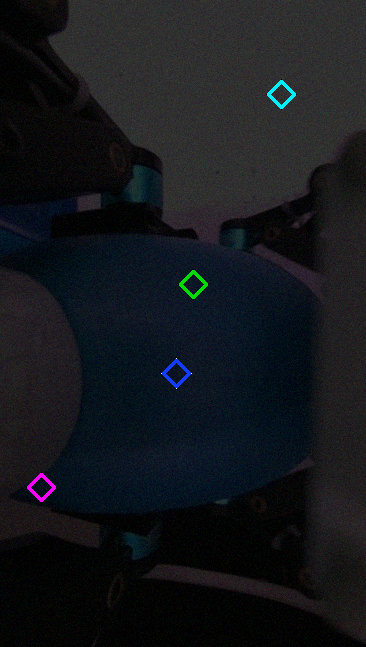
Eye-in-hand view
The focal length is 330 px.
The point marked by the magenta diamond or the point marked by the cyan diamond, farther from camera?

point marked by the cyan diamond

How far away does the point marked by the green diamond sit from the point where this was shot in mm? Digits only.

69

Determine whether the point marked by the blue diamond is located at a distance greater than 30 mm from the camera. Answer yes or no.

Yes

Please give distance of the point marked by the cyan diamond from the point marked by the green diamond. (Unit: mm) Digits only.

291

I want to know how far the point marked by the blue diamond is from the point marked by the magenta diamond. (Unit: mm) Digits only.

35

